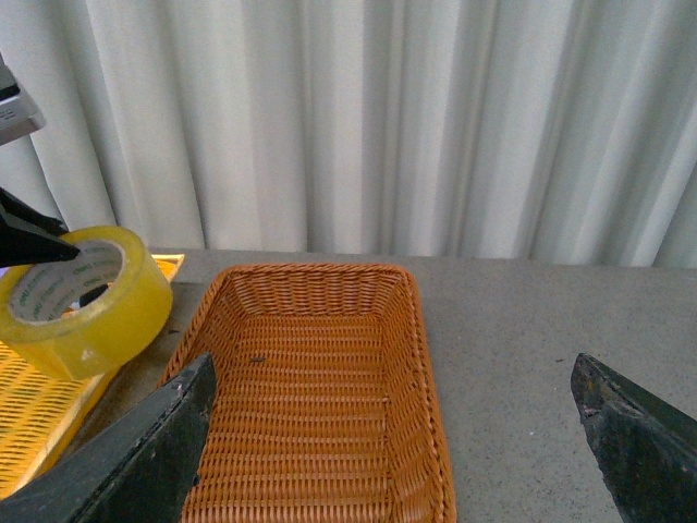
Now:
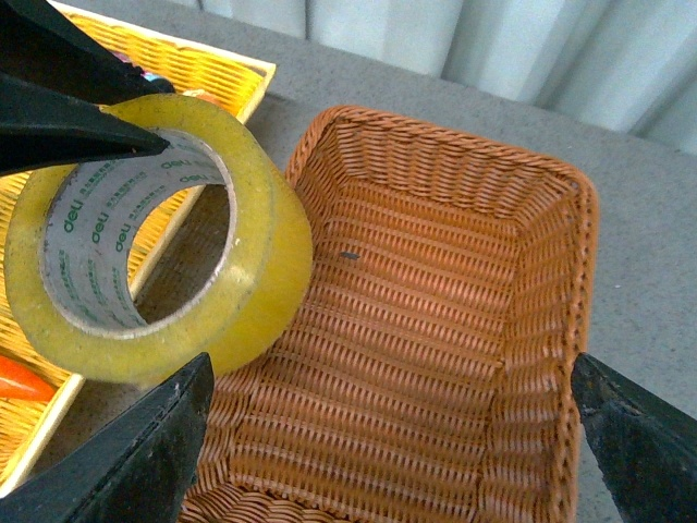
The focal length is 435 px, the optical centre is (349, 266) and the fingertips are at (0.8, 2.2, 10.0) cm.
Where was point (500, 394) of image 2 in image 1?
[390, 417]
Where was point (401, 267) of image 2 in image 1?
[297, 358]
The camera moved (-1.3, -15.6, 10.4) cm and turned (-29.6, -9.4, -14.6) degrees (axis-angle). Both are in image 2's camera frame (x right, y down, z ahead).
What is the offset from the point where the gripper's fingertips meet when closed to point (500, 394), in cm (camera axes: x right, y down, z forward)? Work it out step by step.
Match in image 1: (390, 417)
Lens distortion: small
With the camera's turn undone = (390, 417) rotated by (29.6, 9.4, 14.6) degrees = (451, 203)
Disparity in y = 203 - 394 = -191 px
Pixels from centre = 203 - 266 = -63 px
Depth = (focal length * move down - pixels from centre * move ahead) / disparity = (435 * (-15.6) - (-63) * 10.4) / (-191) = (-6786 - (-655.2)) / (-191) = -6130.8 / (-191) = 32.1 cm
Right of the camera = (x - centre x) * depth / focal length = (500 - 349) * 32.1 / 435 = 11.1 cm
Down from the camera = (y - centre y) * depth / focal length = (394 - 266) * 32.1 / 435 = 9.4 cm
From the fingertips = (right, down, depth) - fingertips = (11.1, 9.4, 32.1) - (0.8, 2.2, 10.0) = (10.3, 7.2, 22.1) cm
Between the fingers? no
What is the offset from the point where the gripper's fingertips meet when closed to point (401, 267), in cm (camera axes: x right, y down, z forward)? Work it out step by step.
Match in image 1: (297, 358)
Lens distortion: small
With the camera's turn undone = (297, 358) rotated by (29.6, 9.4, 14.6) degrees = (377, 122)
Disparity in y = 122 - 267 = -145 px
Pixels from centre = 122 - 266 = -144 px
Depth = (focal length * move down - pixels from centre * move ahead) / disparity = (435 * (-15.6) - (-144) * 10.4) / (-145) = (-6786 - (-1497.6)) / (-145) = -5288.4 / (-145) = 36.5 cm
Right of the camera = (x - centre x) * depth / focal length = (401 - 349) * 36.5 / 435 = 4.4 cm
Down from the camera = (y - centre y) * depth / focal length = (267 - 266) * 36.5 / 435 = 0.1 cm
From the fingertips = (right, down, depth) - fingertips = (4.4, 0.1, 36.5) - (0.8, 2.2, 10.0) = (3.6, -2.1, 26.5) cm
Between the fingers? no
